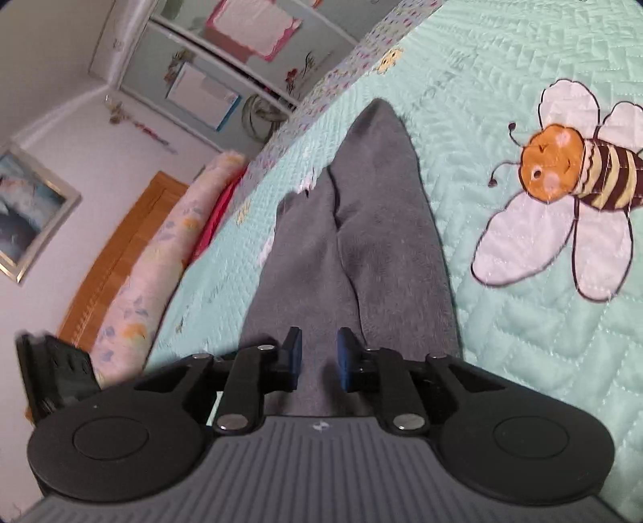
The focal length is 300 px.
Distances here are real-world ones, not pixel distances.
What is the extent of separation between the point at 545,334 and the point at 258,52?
2448 millimetres

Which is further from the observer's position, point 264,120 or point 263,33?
point 264,120

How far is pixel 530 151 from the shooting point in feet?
0.453

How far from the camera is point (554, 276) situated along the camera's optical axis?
10.1 cm

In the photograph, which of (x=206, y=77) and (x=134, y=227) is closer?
(x=134, y=227)

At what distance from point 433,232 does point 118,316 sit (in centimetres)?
110.3

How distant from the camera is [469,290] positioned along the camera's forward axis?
13.7 cm

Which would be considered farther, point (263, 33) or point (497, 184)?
point (263, 33)

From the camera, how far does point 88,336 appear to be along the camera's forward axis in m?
1.086

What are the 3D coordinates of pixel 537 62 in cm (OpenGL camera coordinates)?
(17.9, 17.0, -16.1)

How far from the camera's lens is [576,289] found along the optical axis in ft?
0.295

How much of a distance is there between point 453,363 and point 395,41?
2.566 feet

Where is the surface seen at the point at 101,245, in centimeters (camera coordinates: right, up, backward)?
(-135.5, 11.4, -145.8)

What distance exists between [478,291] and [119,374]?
3.577 feet

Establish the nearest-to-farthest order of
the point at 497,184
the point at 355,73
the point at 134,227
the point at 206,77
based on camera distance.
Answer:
the point at 497,184 < the point at 355,73 < the point at 134,227 < the point at 206,77

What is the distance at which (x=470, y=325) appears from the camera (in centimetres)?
12.8

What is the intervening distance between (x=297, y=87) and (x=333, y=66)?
0.329 metres

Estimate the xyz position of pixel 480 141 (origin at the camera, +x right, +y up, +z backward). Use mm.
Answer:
(112, 89, -183)

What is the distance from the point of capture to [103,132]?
5.450 ft

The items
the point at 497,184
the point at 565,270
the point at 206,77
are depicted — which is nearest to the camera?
the point at 565,270

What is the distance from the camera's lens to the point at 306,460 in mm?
49

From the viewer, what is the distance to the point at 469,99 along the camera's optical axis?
0.218m

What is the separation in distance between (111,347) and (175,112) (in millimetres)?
2281
